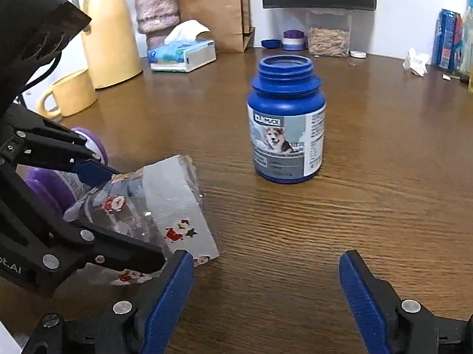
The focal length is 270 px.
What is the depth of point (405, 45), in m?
0.577
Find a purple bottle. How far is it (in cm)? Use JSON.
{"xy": [59, 188], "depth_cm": 18.1}
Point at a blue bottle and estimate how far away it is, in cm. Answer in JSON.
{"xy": [286, 102], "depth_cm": 18.9}
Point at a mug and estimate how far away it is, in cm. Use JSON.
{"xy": [73, 92], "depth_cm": 41.2}
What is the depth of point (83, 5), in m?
0.398
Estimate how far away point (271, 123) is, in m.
0.196
